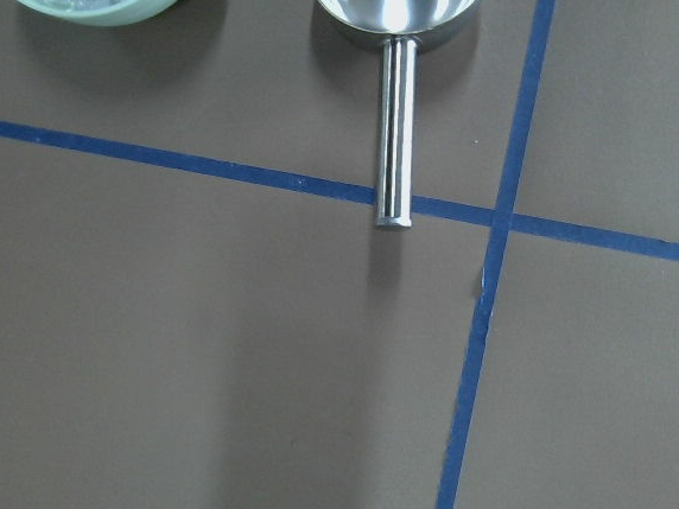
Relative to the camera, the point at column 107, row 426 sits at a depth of 33.6 cm.
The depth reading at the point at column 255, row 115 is 32.6 cm.
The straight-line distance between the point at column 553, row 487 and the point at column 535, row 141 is 19.2 cm.
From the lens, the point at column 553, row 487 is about 30.3 cm away.
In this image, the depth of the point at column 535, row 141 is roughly 30.6 cm.
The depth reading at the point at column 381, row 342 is 31.6 cm.
